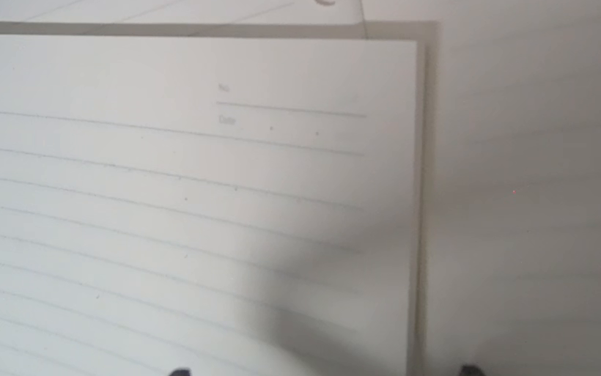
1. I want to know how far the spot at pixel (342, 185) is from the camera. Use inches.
About 3.9 in.
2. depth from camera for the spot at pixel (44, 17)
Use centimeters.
13.0 cm.
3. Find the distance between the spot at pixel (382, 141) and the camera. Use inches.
3.7 in or so.
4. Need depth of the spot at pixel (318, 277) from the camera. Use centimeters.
10.5 cm or so.
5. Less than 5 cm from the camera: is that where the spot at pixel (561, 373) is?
nope
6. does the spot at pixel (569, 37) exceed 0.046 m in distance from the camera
yep
